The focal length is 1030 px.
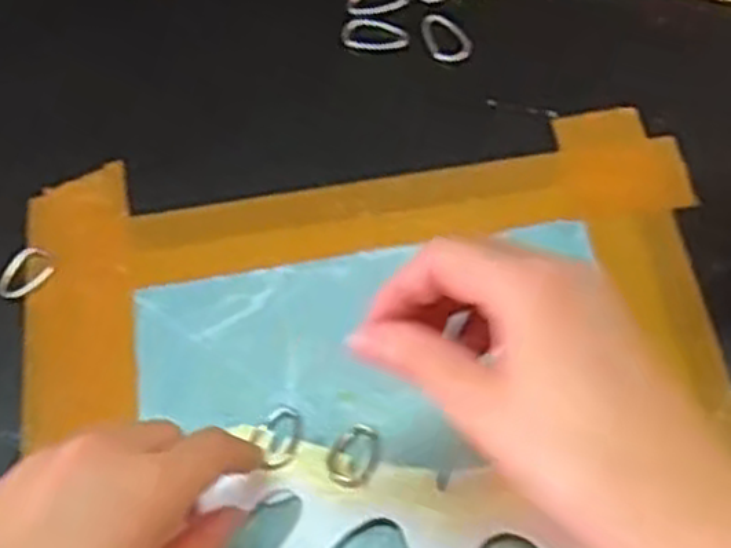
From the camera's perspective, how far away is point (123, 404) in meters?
0.446

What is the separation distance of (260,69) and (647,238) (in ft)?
0.740

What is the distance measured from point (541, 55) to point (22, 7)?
29.5cm

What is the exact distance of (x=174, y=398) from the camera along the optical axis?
443mm

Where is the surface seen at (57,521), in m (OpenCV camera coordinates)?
(-0.094, 0.075, 0.313)

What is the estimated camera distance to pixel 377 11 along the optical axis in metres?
0.561

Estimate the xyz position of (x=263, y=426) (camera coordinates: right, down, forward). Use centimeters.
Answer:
(-4.3, 6.4, 43.1)

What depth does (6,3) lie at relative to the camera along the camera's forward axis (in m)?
0.590

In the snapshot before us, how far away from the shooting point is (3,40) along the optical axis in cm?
58.2

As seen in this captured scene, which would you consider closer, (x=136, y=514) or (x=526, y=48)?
(x=136, y=514)

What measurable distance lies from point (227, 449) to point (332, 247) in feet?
0.463

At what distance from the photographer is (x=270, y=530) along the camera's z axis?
1.327 feet

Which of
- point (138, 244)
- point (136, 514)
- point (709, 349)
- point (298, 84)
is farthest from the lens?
point (298, 84)

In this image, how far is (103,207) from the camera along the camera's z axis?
500 mm

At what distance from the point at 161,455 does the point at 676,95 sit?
1.047 ft

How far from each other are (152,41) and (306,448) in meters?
0.268

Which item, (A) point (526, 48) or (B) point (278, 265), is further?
(A) point (526, 48)

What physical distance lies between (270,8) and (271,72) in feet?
0.138

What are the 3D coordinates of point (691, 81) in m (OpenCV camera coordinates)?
(0.162, -0.096, 0.514)

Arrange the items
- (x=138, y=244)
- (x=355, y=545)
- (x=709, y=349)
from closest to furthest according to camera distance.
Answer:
(x=355, y=545) → (x=709, y=349) → (x=138, y=244)

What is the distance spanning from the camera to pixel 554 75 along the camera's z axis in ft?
1.732

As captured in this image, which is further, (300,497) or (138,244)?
(138,244)

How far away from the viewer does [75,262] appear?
48.5cm
